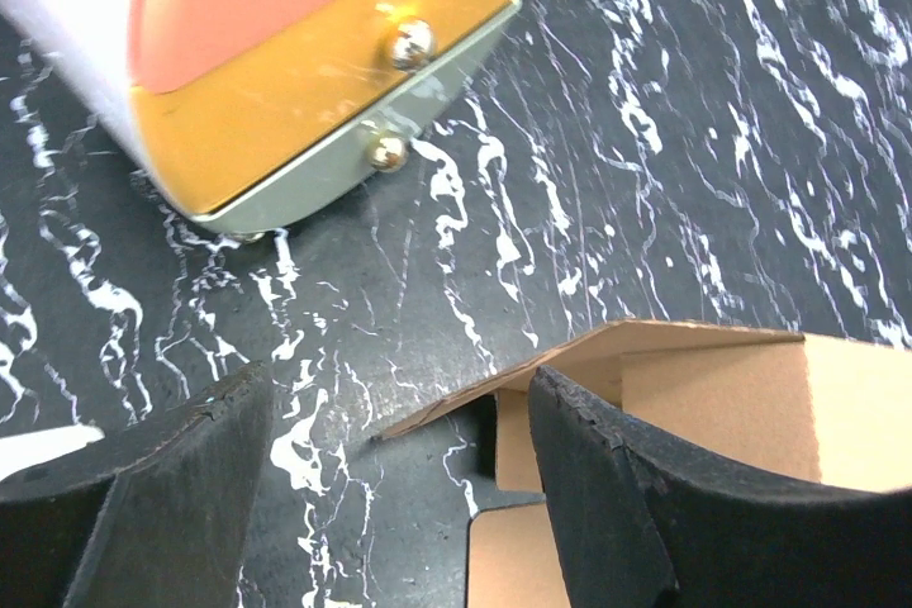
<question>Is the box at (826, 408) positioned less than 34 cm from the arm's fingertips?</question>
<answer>Yes</answer>
